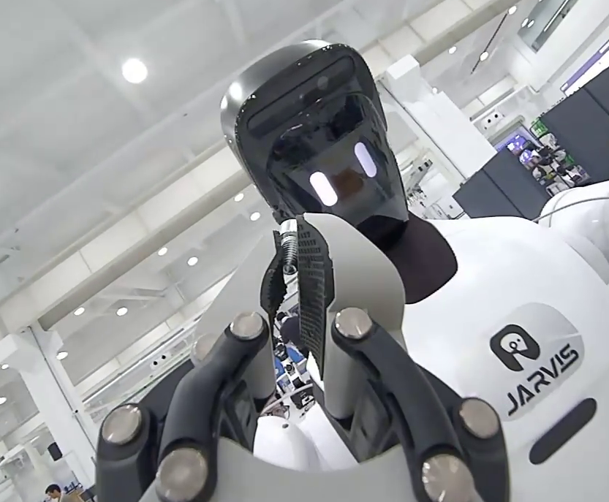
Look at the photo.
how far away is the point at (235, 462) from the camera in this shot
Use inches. 2.4 in
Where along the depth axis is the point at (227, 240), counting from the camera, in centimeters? 619.4 cm
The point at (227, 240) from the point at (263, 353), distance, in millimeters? 6270 mm
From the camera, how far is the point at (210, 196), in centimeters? 471.5 cm
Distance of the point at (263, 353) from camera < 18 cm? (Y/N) Y
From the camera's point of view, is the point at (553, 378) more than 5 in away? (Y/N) Y
